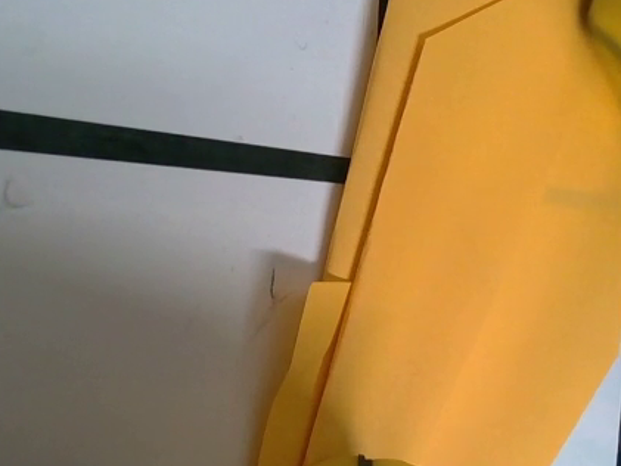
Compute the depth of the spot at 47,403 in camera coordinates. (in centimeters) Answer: About 6.6 centimetres
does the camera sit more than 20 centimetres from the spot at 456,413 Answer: No
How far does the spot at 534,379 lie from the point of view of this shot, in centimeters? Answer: About 12.3 centimetres
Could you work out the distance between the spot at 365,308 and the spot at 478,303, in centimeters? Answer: About 2.9 centimetres
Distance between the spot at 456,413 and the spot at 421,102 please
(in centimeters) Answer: About 5.7 centimetres
